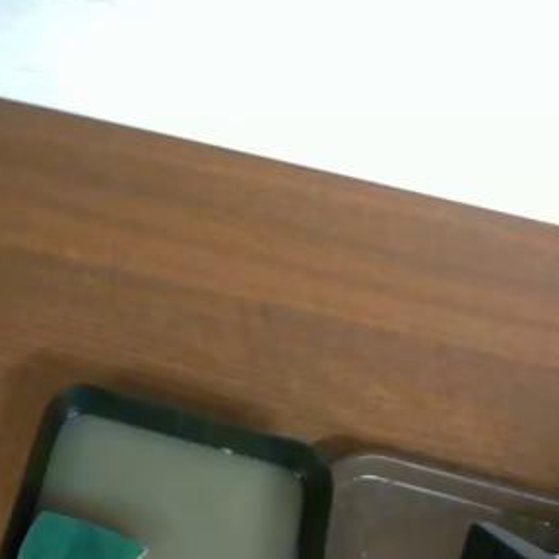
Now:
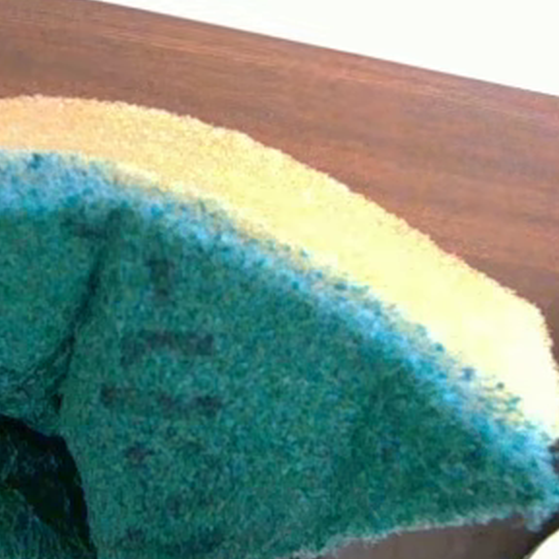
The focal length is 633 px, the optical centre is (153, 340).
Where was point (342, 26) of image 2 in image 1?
[361, 160]
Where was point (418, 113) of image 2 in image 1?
[425, 231]
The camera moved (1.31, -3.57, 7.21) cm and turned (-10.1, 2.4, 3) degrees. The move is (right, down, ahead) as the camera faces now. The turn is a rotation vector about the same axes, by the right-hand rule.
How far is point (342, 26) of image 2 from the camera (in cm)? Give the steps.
Same point in image 1: (361, 160)
Lens distortion: small
Without the rotation = (361, 160) rotated by (10.1, -2.4, -3) degrees = (332, 24)
Disparity in x = 332 - 342 = -10 px
Pixels from centre = 332 - 153 = 179 px
Depth = (focal length * move right - pixels from centre * move ahead) / disparity = (633 * 1.31 - 179 * 7.21) / (-10) = (829.23 - 1290.59) / (-10) = -461.36 / (-10) = 46.1 cm
